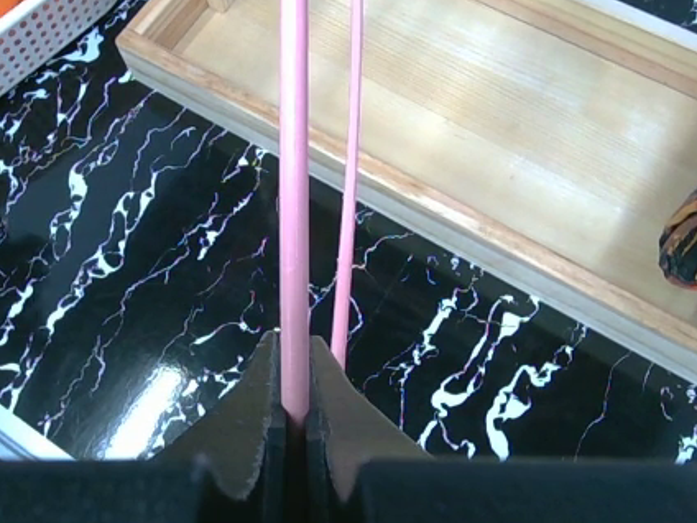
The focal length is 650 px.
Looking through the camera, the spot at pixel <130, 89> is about 21.9 in away.
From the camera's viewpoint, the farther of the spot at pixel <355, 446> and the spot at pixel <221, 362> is the spot at pixel <221, 362>.
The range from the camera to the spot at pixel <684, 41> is 20.1 in.
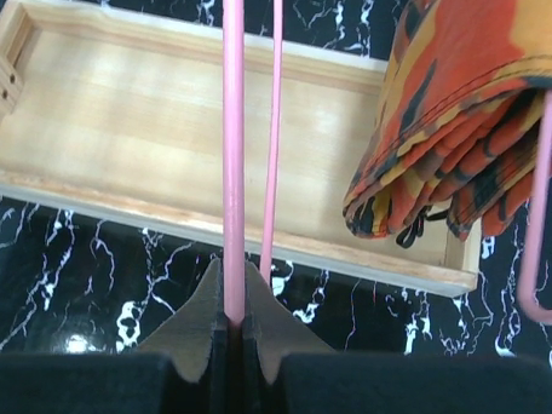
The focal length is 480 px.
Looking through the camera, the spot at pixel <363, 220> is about 16.0 in away.
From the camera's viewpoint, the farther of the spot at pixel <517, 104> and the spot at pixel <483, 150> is the spot at pixel <483, 150>.
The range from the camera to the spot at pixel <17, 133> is 20.7 in.
